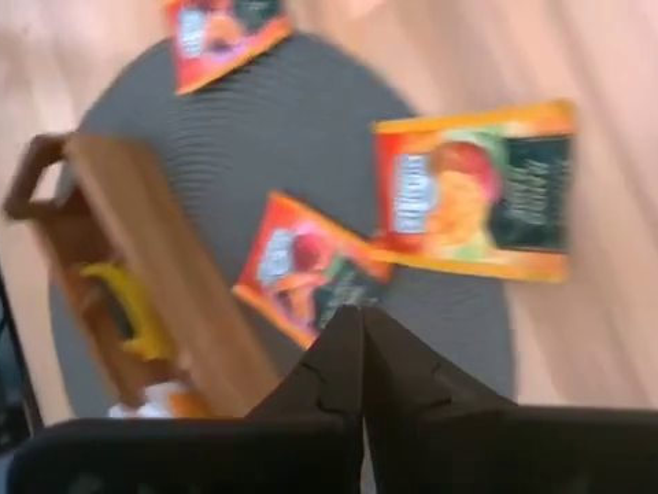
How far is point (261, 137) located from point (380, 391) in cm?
18.6

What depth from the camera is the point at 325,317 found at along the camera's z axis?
221 millimetres

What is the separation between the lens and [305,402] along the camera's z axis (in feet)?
0.198

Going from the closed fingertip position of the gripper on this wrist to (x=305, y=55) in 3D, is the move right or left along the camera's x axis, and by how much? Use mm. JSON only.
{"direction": "left", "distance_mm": 19}

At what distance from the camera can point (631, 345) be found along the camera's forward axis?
0.160 metres

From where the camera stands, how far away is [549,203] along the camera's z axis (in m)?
0.162

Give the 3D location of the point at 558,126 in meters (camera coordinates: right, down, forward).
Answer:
(0.083, -0.043, 0.161)

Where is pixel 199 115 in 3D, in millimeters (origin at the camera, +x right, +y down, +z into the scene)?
(-77, -78, 262)

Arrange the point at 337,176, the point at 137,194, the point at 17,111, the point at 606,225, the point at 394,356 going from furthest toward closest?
the point at 17,111, the point at 137,194, the point at 337,176, the point at 606,225, the point at 394,356

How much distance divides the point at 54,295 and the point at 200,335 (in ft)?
0.758

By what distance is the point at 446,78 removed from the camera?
0.187 meters

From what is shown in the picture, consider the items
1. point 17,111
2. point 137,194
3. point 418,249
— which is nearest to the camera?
point 418,249

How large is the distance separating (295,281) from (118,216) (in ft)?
0.342

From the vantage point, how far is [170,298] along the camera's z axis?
22.7 cm

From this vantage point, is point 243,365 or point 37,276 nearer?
point 243,365

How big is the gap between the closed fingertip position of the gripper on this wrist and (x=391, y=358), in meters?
0.033

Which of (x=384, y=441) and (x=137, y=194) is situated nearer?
(x=384, y=441)

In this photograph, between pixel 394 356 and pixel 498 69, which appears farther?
pixel 498 69

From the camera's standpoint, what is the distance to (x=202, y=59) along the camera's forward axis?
9.72 inches

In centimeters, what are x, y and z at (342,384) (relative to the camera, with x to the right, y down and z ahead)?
(0.2, 2.1, 6.6)

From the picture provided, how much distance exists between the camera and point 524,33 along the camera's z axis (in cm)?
17.0

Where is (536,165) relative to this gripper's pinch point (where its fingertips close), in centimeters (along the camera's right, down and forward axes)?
(6.9, -4.9, 5.5)

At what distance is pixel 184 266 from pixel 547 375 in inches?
7.31

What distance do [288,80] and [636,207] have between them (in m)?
0.162

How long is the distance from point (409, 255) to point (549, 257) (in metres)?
0.053

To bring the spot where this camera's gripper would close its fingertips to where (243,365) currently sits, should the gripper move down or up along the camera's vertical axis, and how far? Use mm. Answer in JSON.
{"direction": "down", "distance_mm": 43}

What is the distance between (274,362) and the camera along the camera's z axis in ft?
0.804
